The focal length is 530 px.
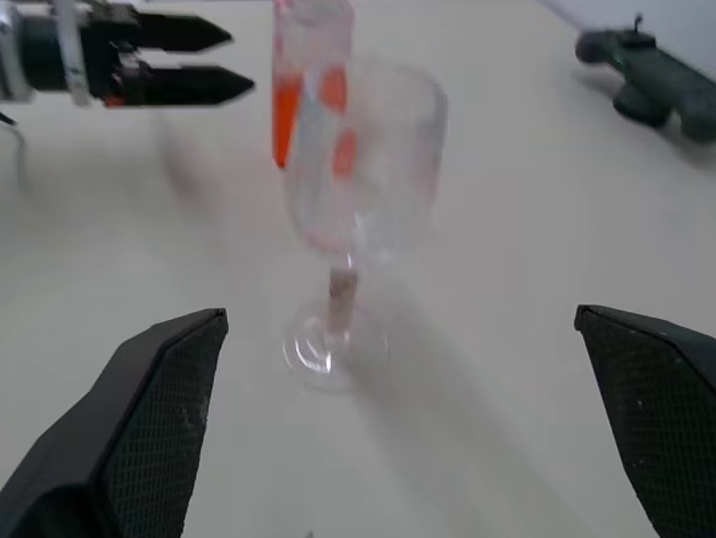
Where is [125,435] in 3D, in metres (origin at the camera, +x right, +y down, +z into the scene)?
(-0.028, 0.020, 0.061)

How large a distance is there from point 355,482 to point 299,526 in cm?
3.6

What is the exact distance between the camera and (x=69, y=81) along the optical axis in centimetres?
32.6

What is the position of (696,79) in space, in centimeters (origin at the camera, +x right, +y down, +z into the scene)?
(36.5, -20.5, 56.5)

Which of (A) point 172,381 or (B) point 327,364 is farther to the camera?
(B) point 327,364

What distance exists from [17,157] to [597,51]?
0.60m

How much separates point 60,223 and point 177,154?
0.369 ft

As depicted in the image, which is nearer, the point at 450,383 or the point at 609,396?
the point at 609,396

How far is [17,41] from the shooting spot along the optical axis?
0.31 m

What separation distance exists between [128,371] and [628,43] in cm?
68.7

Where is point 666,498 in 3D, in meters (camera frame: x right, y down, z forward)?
(0.045, 0.033, 0.076)

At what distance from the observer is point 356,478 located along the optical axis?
0.27 meters

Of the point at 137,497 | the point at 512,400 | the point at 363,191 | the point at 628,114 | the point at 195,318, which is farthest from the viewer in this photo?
the point at 628,114

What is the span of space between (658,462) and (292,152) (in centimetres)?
18.0

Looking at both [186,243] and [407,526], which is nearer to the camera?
[407,526]

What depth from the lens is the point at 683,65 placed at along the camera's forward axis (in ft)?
1.94

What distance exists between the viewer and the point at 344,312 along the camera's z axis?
0.29 meters

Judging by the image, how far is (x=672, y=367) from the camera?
0.245 feet

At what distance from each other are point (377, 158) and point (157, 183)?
0.880 feet

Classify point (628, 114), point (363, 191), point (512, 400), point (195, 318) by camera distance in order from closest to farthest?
point (195, 318) < point (363, 191) < point (512, 400) < point (628, 114)

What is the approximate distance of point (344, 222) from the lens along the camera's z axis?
8.78 inches

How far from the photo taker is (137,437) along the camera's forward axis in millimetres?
64

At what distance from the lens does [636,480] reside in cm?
8.4
